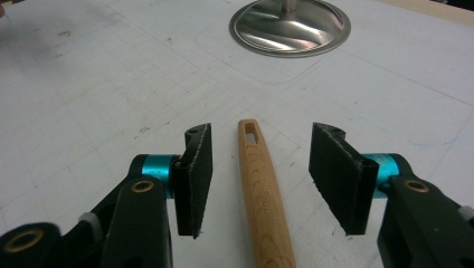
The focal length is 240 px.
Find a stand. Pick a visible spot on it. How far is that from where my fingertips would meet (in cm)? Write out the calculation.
Where the fingertips would meet: pixel (255, 152), depth ~ 11.2 cm
Stand: pixel (291, 26), depth ~ 28.0 cm
Forward = object depth - fingertip depth = 28.0 - 11.2 = 16.8 cm
Right of the fingertips ~ 5.5 cm
Down from the fingertips ~ -13.4 cm
Straight-line distance = sqrt(forward**2 + right**2 + down**2) = sqrt(16.8**2 + 5.5**2 + (-13.4)**2) = 22.2 cm
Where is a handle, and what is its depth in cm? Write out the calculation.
Position in the image: (259, 189)
Edge pixels: (244, 197), (279, 191)
Span in pixels = sqrt((279 - 244)**2 + (197 - 191)**2) = 36 px
True span ~ 2.3 cm
Depth = focal length * true span / span in pixels = 240 * 2.3 / 36 = 15.3 cm
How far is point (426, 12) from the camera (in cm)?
29.8
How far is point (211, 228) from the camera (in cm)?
15.7
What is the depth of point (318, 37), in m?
0.272
